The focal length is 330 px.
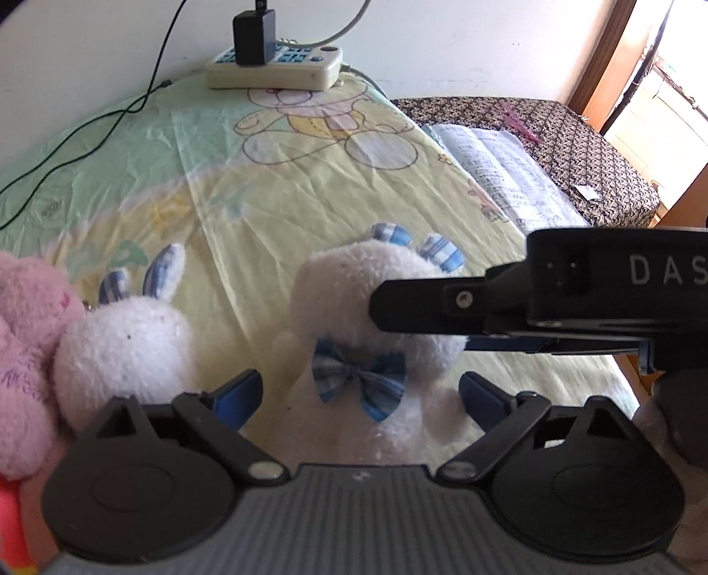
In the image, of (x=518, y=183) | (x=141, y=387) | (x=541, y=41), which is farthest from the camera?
(x=541, y=41)

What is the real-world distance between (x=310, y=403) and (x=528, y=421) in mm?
87

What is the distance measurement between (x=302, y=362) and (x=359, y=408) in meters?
0.06

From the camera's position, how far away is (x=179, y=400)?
85mm

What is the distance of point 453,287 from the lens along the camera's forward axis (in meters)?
0.10

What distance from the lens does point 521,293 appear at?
77mm

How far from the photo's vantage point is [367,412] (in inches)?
4.63

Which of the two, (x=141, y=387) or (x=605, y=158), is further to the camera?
(x=605, y=158)

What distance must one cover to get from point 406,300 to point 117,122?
1.280ft

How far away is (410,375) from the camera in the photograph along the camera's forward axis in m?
0.12

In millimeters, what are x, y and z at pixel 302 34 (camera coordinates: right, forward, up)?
(-94, 378, 393)

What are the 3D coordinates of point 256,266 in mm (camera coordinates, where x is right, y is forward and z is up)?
(-67, 197, 17)

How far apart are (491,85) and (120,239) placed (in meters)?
0.81

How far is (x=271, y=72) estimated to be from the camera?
29.9 centimetres

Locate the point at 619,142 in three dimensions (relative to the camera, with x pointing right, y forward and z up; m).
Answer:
(1.549, 1.384, 0.921)

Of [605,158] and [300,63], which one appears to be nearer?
[300,63]

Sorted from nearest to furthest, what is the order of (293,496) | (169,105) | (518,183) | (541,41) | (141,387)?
1. (293,496)
2. (141,387)
3. (169,105)
4. (518,183)
5. (541,41)

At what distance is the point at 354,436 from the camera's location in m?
0.12

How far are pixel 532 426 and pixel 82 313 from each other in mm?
180

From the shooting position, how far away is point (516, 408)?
0.291ft

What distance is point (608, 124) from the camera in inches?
36.69

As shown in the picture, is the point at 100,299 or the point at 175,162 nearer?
the point at 100,299

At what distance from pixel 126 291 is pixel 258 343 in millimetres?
83
